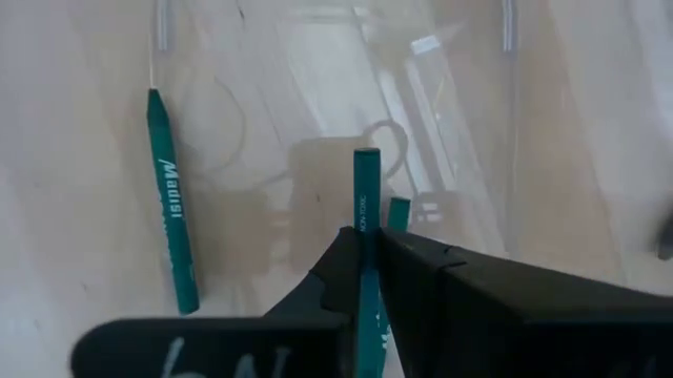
[request] Depth reading at the green crayon at <366, 194>?
A: 5.9 cm B: 10.2 cm C: 1.9 cm D: 3.4 cm
[reply] B
[request] Distance of the surface at <250, 116> from the lens?
A: 6.5 cm B: 3.0 cm C: 13.9 cm
[reply] C
[request] Between the green crayon at <366, 194> and the surface at <88, 37>, what's the distance?
A: 12.9 cm B: 18.3 cm
[reply] A
[request] How far away from the viewer does the surface at <611, 123> sit?
A: 14.4 cm B: 7.1 cm
[reply] A
